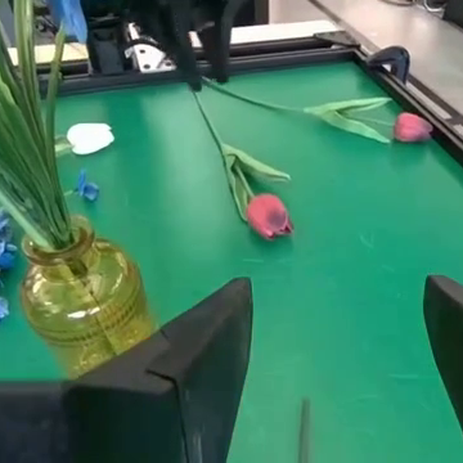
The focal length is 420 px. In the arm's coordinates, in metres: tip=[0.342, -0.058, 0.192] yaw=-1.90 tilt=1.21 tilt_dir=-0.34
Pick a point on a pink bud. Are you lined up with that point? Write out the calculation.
Pink bud: at (410, 126)
Going straight down, the gripper lands: below the image
Gap right in the image ≈ 0.134 m
Gap up in the image ≈ 0.387 m
Image right, in the arm's axes = (cos(yaw), sin(yaw)) = (cos(-1.90), sin(-1.90)) = (-0.323, -0.946)
Image up, in the arm's axes = (-sin(yaw), cos(yaw)) = (0.946, -0.323)
Move = gap right · image right + gap up · image up = 0.134 · (-0.323, -0.946) + 0.387 · (0.946, -0.323) = (0.323, -0.252) m
Target = tip + move = (0.342, -0.058) + (0.323, -0.252) = (0.665, -0.310) m
Distance to move = √(0.323² + (-0.252)²) = 0.410 m
Lined up (within 0.02 m)? 0.410 ≥ 0.02, so no
